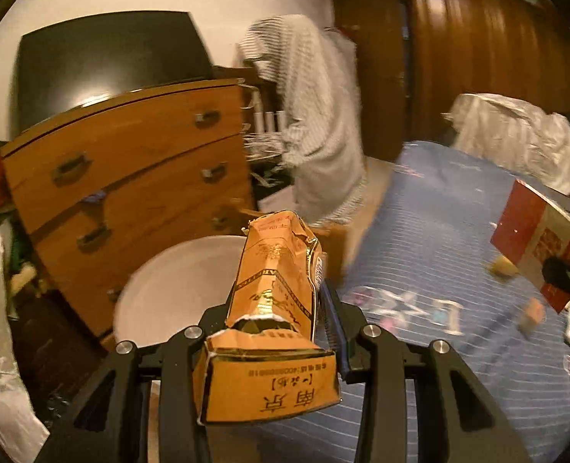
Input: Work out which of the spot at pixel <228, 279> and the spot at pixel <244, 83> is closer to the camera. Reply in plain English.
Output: Looks like the spot at pixel <228, 279>.
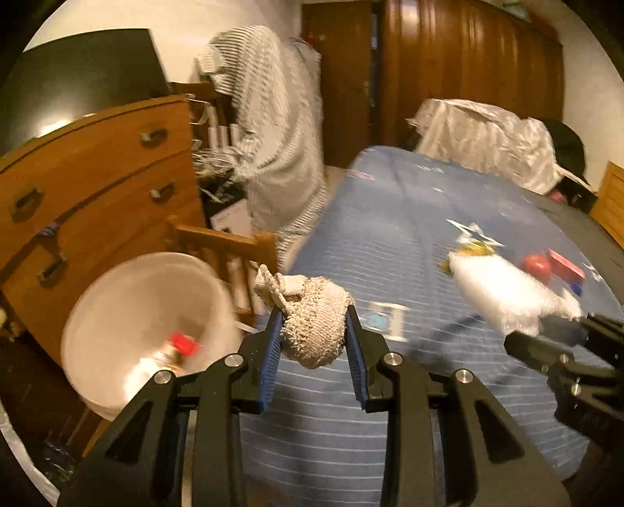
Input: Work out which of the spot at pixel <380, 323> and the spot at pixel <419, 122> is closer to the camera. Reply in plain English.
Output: Looks like the spot at pixel <380, 323>.
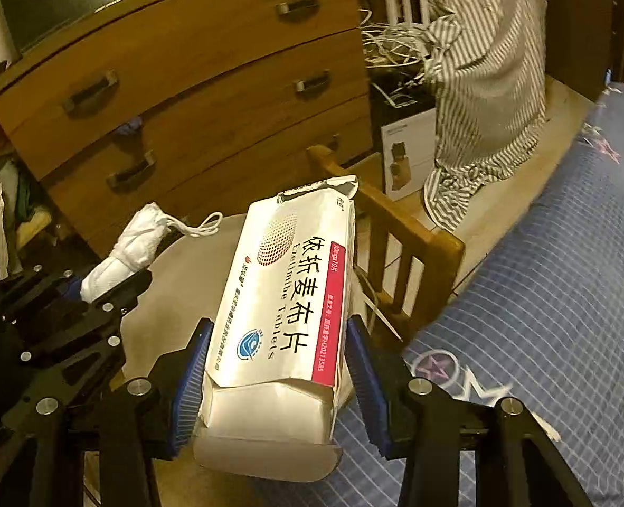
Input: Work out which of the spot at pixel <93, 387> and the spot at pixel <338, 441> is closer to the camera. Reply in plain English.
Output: Looks like the spot at pixel <93, 387>.
